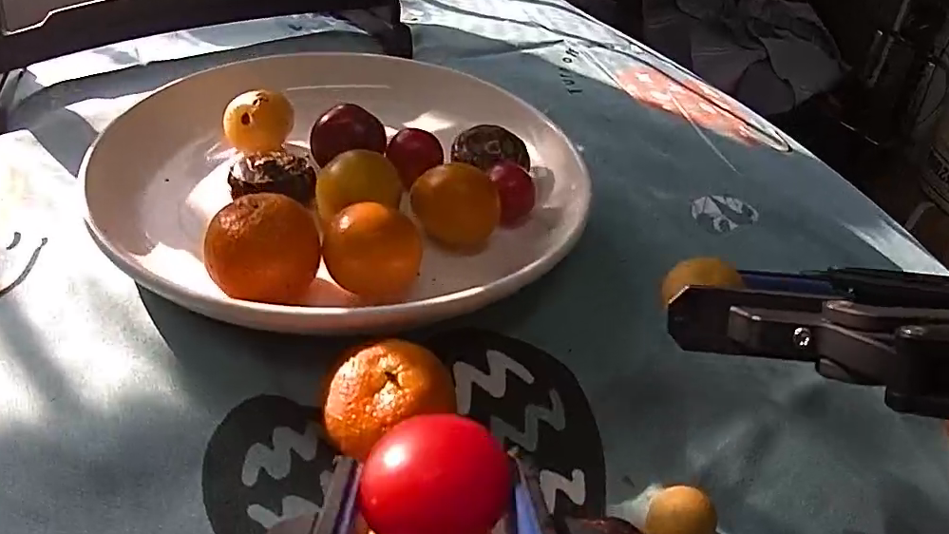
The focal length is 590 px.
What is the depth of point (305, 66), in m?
0.359
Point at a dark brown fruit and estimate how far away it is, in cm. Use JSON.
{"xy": [487, 143], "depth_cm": 30.3}
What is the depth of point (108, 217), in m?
0.231
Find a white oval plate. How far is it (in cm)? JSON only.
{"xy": [155, 174], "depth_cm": 28.3}
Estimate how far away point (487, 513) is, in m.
0.110
